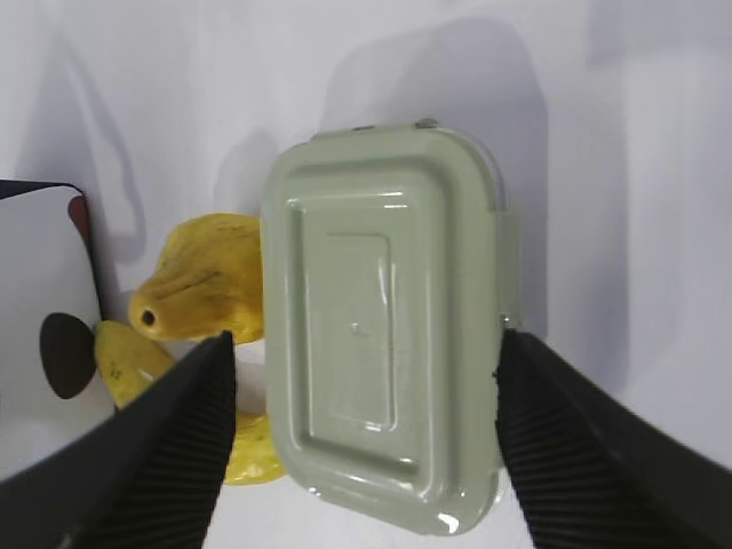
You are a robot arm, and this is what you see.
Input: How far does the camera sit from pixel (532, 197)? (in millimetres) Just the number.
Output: 219
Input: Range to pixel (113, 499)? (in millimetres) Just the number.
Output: 66
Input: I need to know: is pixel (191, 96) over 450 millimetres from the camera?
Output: No.
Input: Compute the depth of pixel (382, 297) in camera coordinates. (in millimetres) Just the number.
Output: 192
